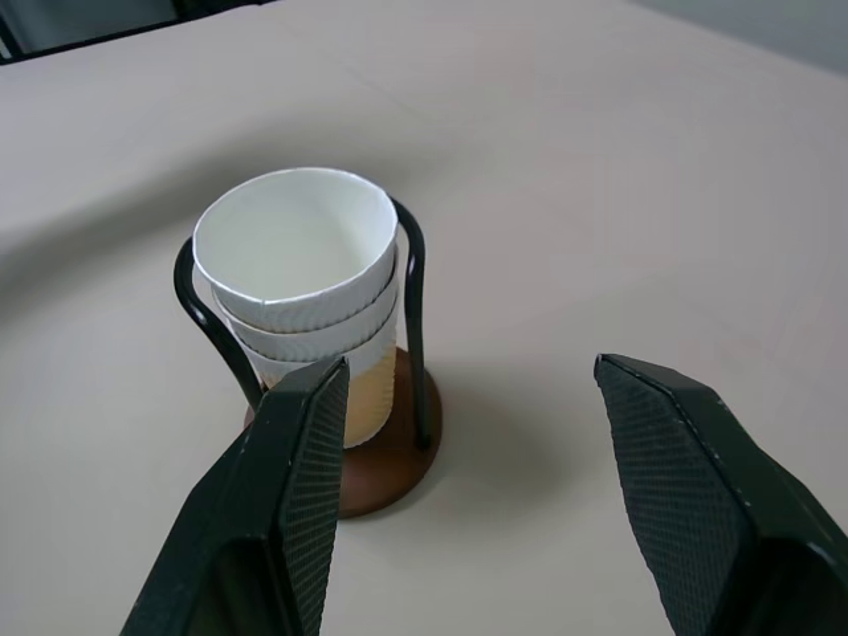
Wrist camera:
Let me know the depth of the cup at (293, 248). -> 21.3 centimetres
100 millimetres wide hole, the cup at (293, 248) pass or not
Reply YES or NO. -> YES
